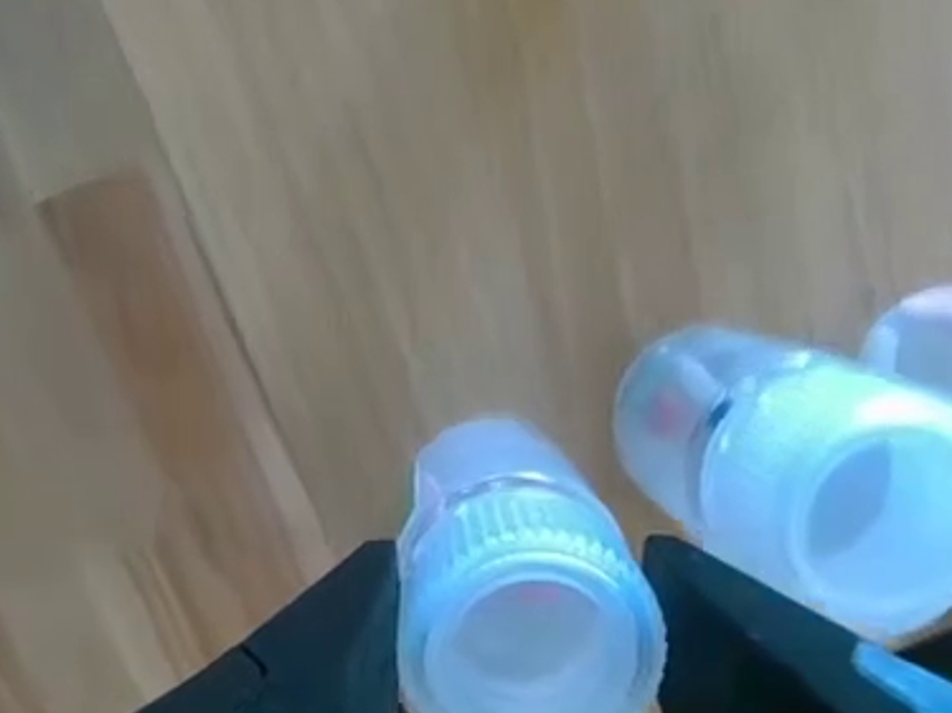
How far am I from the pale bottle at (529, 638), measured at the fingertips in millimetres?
Around 14mm to the pale bottle at (529, 638).

